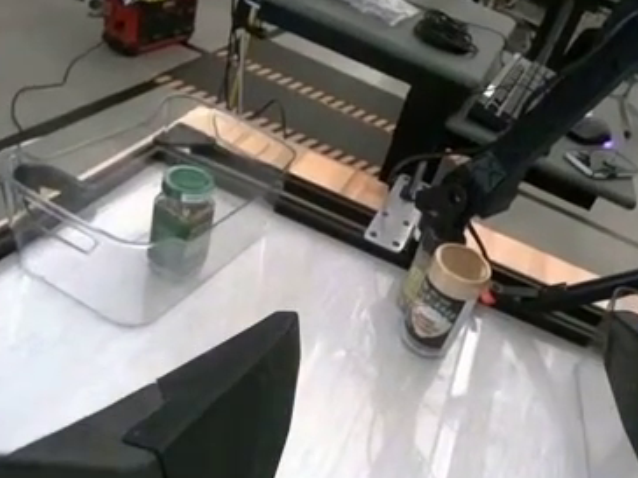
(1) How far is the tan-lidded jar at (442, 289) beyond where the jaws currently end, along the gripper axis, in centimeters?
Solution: 40.6
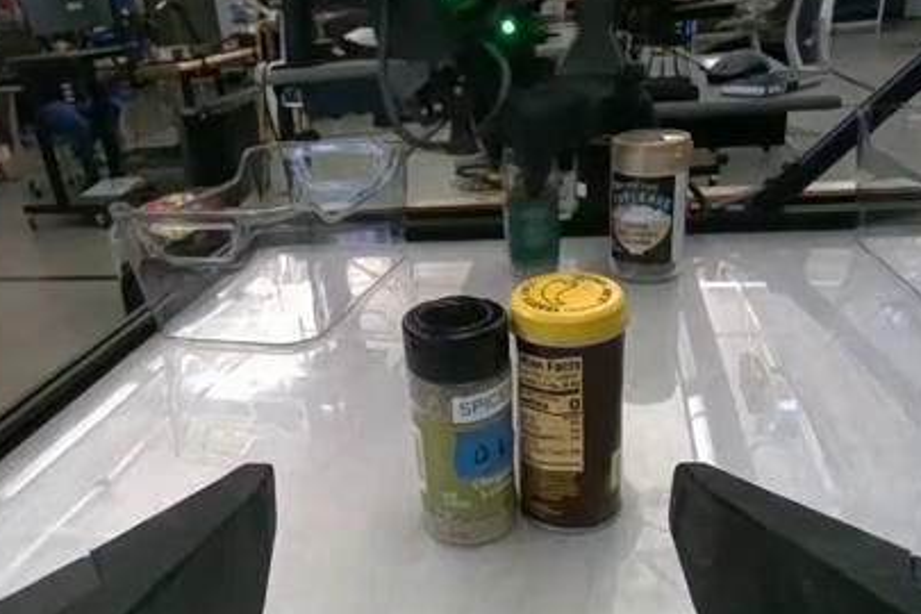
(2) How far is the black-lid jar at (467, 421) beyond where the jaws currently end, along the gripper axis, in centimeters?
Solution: 18.3
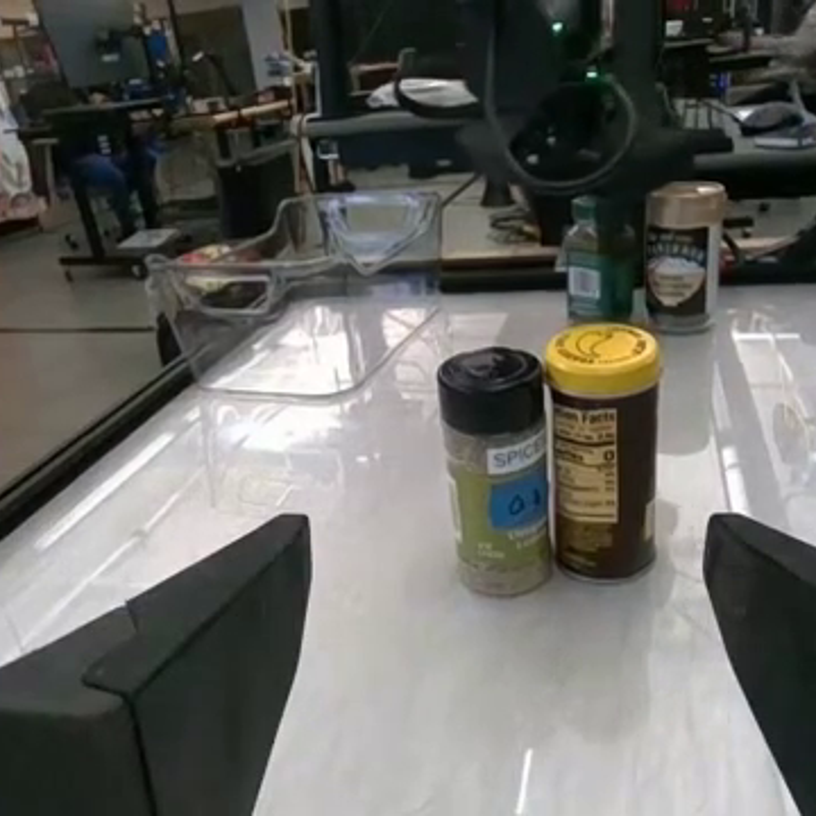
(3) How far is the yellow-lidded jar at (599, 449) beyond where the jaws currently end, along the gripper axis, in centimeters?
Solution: 18.8
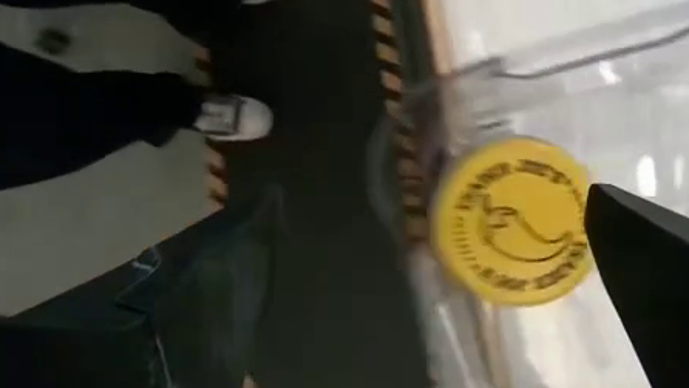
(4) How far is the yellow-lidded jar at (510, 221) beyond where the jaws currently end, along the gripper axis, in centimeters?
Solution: 3.2
